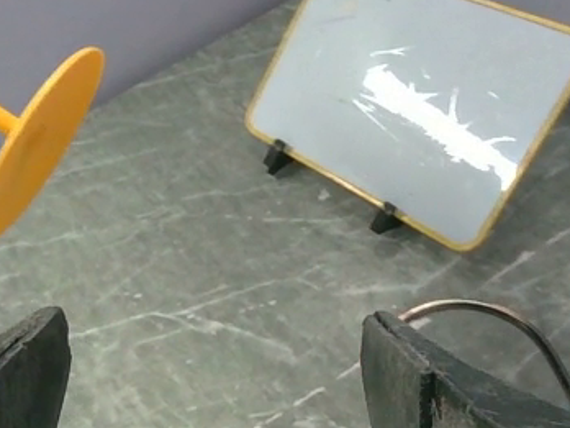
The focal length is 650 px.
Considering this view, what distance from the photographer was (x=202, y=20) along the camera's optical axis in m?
0.90

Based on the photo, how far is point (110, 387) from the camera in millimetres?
599

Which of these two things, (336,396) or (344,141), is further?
(344,141)

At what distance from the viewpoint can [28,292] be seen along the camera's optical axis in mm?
689

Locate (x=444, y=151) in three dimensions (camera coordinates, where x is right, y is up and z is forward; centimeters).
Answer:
(14.7, 5.7, 61.1)

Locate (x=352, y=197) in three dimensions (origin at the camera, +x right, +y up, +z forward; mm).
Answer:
(70, 16, 680)

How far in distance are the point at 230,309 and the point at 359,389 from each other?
0.15 metres

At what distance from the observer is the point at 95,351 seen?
0.63m

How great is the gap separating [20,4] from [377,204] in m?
0.49

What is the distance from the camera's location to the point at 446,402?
0.318 feet

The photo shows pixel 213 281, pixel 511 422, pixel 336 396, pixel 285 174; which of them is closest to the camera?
pixel 511 422

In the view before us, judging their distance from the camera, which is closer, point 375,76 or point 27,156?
point 27,156

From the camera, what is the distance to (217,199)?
2.347 feet

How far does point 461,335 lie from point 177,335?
0.26m

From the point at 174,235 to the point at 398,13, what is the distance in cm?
32.3

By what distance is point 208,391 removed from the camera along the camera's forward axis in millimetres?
579

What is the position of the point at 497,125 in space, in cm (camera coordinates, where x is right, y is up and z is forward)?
(18.7, 7.8, 58.8)

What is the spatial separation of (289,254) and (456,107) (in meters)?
0.21

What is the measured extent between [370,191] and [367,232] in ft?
0.14

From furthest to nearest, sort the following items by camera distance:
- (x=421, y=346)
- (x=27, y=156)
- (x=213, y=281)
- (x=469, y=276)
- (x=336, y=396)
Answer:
1. (x=213, y=281)
2. (x=469, y=276)
3. (x=336, y=396)
4. (x=27, y=156)
5. (x=421, y=346)

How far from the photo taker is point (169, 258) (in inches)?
26.76

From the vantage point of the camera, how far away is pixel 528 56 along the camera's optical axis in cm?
58.2

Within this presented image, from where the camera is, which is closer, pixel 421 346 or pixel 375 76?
pixel 421 346
